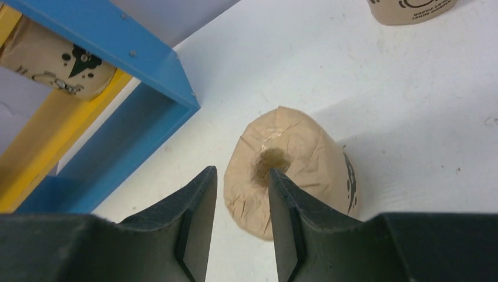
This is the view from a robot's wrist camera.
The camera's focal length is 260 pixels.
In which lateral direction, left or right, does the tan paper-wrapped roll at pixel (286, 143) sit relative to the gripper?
right

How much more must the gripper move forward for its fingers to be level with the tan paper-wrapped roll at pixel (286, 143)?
5 cm

